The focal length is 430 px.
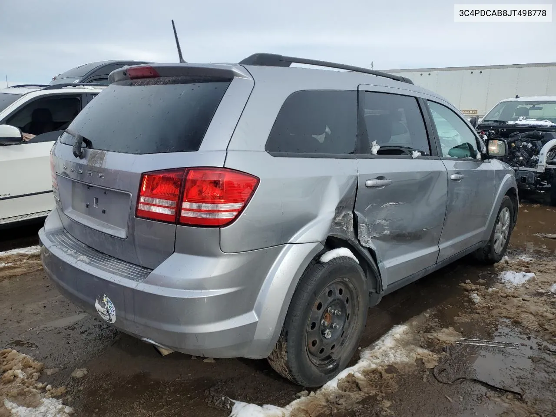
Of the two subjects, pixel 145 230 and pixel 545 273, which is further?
pixel 545 273

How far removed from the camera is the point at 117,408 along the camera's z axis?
2324mm

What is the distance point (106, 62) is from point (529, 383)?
795cm

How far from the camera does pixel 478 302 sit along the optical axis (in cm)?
378

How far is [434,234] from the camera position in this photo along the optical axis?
3328 mm

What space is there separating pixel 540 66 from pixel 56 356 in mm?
16320

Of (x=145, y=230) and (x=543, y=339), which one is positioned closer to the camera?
(x=145, y=230)

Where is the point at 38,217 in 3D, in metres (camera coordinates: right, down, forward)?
(-2.69, 0.10, 4.85)

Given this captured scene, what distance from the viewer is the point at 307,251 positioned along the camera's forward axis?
220 cm

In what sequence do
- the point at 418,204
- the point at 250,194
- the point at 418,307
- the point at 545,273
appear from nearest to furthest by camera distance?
the point at 250,194, the point at 418,204, the point at 418,307, the point at 545,273

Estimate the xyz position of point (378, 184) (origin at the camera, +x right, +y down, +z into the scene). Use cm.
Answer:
(62, -15, 266)

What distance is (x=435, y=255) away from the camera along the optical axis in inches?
133

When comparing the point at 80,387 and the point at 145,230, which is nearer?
the point at 145,230

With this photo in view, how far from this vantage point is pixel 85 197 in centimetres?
241

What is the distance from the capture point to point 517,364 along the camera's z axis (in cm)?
286

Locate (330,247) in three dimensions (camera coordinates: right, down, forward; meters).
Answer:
(0.30, 0.23, 2.47)

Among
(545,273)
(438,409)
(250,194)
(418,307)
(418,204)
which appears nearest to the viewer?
(250,194)

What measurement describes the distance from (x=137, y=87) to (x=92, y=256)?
100cm

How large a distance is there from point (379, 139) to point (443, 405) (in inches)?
64.7

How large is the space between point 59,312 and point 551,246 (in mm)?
5621

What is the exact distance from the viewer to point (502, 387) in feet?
8.52

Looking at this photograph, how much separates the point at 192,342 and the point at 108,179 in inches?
36.1

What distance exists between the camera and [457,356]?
292 centimetres
